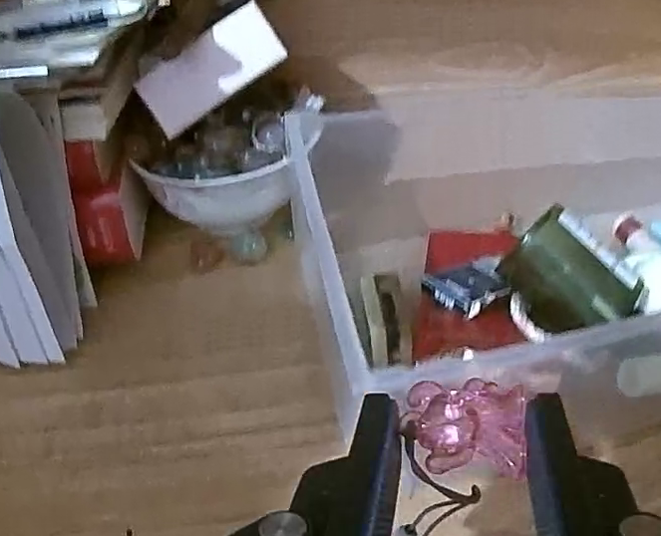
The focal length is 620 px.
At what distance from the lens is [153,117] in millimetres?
298

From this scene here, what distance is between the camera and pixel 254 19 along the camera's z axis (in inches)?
11.02

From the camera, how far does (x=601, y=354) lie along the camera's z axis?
17.2 cm

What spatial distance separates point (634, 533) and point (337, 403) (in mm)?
176

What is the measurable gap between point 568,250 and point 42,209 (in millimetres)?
221

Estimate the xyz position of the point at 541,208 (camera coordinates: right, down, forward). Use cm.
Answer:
(12.0, -3.4, 33.3)

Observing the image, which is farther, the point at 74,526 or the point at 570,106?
the point at 570,106

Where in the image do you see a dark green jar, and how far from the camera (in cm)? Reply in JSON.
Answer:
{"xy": [568, 277], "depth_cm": 22.7}

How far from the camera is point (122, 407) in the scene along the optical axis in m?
0.252

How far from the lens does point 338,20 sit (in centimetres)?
35.2

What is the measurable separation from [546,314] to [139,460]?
0.177 meters

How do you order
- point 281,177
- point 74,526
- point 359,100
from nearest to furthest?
point 74,526 → point 281,177 → point 359,100

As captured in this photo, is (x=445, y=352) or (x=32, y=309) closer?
(x=445, y=352)

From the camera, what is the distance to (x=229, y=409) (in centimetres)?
25.0

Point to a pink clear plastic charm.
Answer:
(467, 438)

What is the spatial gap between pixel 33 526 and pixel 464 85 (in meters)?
0.353

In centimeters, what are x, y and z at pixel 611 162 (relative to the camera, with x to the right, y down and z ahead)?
(15.9, -6.1, 32.1)

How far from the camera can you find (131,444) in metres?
0.238

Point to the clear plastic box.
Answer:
[354, 360]

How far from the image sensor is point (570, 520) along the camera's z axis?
3.13 inches
